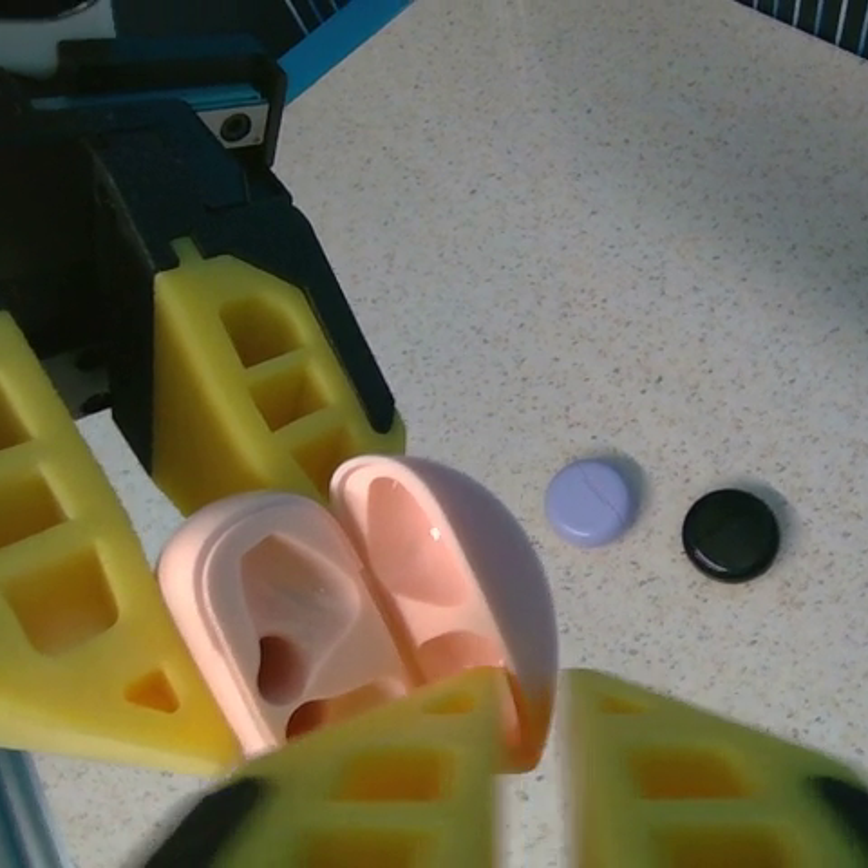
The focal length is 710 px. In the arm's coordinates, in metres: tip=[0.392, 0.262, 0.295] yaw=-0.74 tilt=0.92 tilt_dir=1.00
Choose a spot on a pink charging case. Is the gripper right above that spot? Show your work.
Pink charging case: pixel (277, 606)
Going straight down, the gripper lands at: (533, 704)
Offset right in the image ≈ -0.029 m
Offset up in the image ≈ 0.010 m
Image right, in the arm's axes = (cos(yaw), sin(yaw)) = (cos(-0.74), sin(-0.74)) = (0.738, -0.674)
Image up, in the arm's axes = (-sin(yaw), cos(yaw)) = (0.674, 0.738)
Move = offset right * image right + offset up * image up = -0.029 * (0.738, -0.674) + 0.010 * (0.674, 0.738) = (-0.015, 0.027) m
Goal = tip + move = (0.392, 0.262) + (-0.015, 0.027) = (0.377, 0.289) m
Distance to move = sqrt((-0.015)^2 + 0.027^2) = 0.031 m
Lined up (within 0.02 m)? 0.031 >= 0.02, so no
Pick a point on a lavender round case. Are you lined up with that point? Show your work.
Lavender round case: pixel (592, 501)
Going straight down, the gripper lands at: (533, 704)
Offset right in the image ≈ -0.025 m, ignoring height (the point only appears right of the landing spot because of the viewpoint)
Offset up in the image ≈ 0.126 m
Image right, in the arm's axes = (cos(yaw), sin(yaw)) = (cos(-0.74), sin(-0.74)) = (0.738, -0.674)
Image up, in the arm's axes = (-sin(yaw), cos(yaw)) = (0.674, 0.738)
Move = offset right * image right + offset up * image up = -0.025 * (0.738, -0.674) + 0.126 * (0.674, 0.738) = (0.066, 0.110) m
Goal = tip + move = (0.392, 0.262) + (0.066, 0.110) = (0.458, 0.372) m
Distance to move = sqrt(0.066^2 + 0.110^2) = 0.128 m
Lined up (within 0.02 m)? 0.128 >= 0.02, so no
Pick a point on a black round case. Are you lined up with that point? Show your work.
Black round case: pixel (733, 532)
Going straight down, the gripper lands at: (533, 704)
Offset right in the image ≈ 0.046 m
Offset up in the image ≈ 0.103 m
Image right, in the arm's axes = (cos(yaw), sin(yaw)) = (cos(-0.74), sin(-0.74)) = (0.738, -0.674)
Image up, in the arm's axes = (-sin(yaw), cos(yaw)) = (0.674, 0.738)
Move = offset right * image right + offset up * image up = 0.046 * (0.738, -0.674) + 0.103 * (0.674, 0.738) = (0.103, 0.045) m
Goal = tip + move = (0.392, 0.262) + (0.103, 0.045) = (0.495, 0.307) m
Distance to move = sqrt(0.103^2 + 0.045^2) = 0.112 m
Lined up (within 0.02 m)? 0.112 >= 0.02, so no
